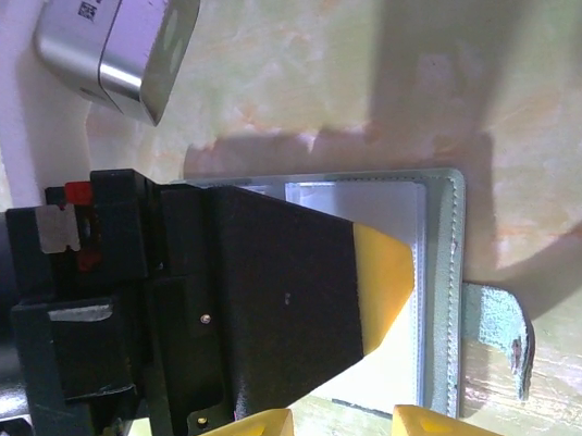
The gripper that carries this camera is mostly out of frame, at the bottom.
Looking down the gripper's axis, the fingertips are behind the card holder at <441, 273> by 0.070 meters.
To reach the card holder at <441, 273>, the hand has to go right.
